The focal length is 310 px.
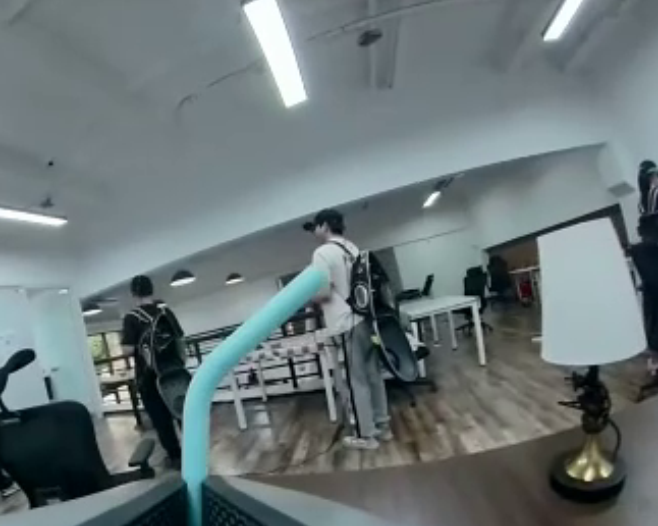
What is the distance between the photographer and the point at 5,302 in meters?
2.510

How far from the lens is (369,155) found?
382.6 centimetres

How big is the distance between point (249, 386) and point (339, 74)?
393.7cm

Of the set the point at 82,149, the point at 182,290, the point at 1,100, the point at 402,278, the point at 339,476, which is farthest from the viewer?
the point at 402,278

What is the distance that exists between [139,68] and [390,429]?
3.907 meters

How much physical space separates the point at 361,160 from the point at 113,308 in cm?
448.5

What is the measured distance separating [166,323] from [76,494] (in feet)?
4.935

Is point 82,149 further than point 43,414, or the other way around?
point 82,149

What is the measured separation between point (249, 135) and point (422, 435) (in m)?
3.679

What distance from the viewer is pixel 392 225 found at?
5809 mm

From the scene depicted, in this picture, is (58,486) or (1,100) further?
(1,100)

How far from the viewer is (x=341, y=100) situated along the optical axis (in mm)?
3828

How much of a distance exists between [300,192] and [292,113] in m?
1.001

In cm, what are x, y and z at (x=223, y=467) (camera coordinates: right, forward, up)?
(-68.4, 187.3, -151.2)

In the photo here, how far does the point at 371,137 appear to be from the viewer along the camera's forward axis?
12.575ft

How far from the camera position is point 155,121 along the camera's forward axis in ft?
10.697

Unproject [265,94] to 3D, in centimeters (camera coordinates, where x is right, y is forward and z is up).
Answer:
(-59.8, 345.8, 194.9)

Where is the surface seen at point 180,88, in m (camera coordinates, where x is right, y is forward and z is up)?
(-1.440, 3.003, 1.988)

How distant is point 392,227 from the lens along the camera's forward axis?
5812mm

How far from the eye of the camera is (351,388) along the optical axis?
2.036 m

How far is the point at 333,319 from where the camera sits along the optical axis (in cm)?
216.2

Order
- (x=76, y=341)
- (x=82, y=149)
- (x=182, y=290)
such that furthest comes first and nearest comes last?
(x=182, y=290), (x=76, y=341), (x=82, y=149)

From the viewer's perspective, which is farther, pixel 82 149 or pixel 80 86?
pixel 82 149
